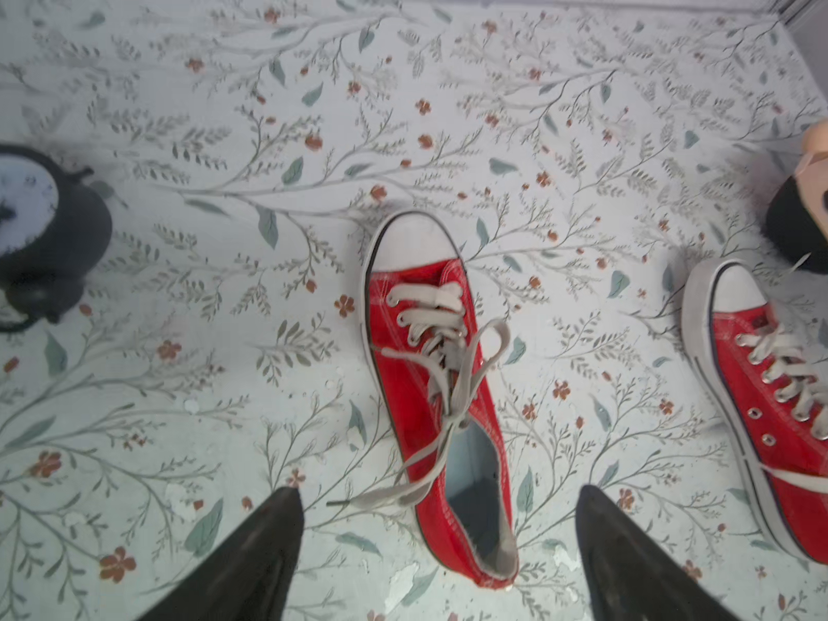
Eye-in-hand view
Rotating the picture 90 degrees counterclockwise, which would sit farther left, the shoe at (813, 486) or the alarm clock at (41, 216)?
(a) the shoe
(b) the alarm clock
b
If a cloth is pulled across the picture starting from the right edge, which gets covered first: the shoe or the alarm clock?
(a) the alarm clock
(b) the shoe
b
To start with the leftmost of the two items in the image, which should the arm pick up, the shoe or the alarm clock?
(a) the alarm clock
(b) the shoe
a
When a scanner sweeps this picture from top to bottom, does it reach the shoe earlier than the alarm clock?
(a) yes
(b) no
b
